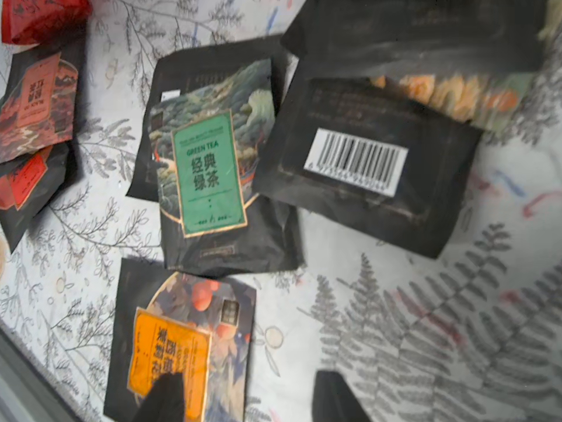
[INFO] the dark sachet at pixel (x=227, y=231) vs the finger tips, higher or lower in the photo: higher
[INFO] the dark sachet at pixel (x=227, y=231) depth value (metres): 0.178
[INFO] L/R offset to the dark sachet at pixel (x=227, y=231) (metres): 0.010 left
